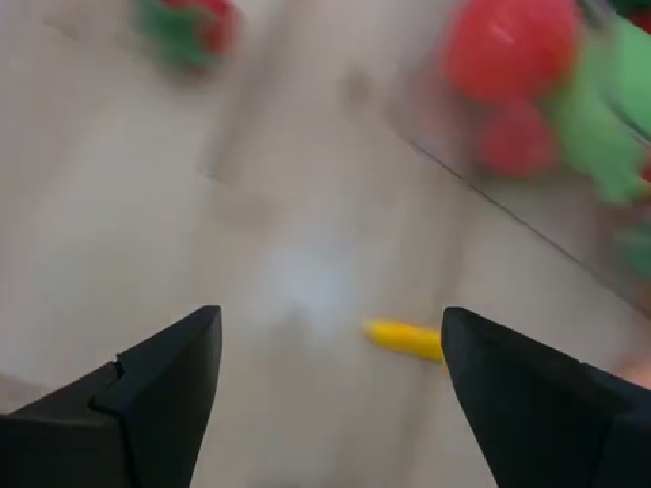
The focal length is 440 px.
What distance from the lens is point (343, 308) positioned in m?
0.18

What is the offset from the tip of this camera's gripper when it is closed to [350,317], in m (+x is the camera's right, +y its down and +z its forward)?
(0.008, 0.011, 0.075)

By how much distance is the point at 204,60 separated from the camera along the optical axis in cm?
16.4

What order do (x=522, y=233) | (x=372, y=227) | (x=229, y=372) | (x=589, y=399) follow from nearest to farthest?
1. (x=589, y=399)
2. (x=229, y=372)
3. (x=372, y=227)
4. (x=522, y=233)

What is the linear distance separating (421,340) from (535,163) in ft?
0.29

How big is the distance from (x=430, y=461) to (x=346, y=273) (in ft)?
0.28

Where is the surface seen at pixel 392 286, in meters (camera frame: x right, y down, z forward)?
(0.029, 0.018, 0.192)

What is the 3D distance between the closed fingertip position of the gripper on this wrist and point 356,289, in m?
0.08

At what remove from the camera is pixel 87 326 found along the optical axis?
0.509ft

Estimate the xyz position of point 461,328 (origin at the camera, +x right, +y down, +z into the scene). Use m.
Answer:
(0.030, 0.019, 0.098)

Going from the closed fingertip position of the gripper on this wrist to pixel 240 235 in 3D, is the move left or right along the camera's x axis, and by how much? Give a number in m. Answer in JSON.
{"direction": "left", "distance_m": 0.037}

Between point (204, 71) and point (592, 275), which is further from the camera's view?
point (592, 275)

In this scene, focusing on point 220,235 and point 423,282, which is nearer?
point 220,235

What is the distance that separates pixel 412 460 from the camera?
18.3 centimetres

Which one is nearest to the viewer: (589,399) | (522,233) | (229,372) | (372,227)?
(589,399)

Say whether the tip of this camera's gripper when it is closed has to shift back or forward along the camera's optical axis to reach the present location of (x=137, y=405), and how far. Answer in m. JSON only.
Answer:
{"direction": "back", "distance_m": 0.051}

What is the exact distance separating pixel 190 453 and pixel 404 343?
4.64 inches

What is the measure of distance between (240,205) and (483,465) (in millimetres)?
152

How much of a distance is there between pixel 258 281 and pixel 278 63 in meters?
0.10

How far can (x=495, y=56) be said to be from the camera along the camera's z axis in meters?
0.18

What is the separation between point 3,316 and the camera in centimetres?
14.7

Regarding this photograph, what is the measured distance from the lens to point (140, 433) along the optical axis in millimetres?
60

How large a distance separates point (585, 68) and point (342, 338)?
151 millimetres

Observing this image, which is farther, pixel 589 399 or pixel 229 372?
pixel 229 372

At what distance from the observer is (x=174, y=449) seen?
7.3cm

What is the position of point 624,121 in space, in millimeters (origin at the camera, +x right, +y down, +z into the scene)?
(122, -50, 188)

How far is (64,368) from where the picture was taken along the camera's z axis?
0.15 m
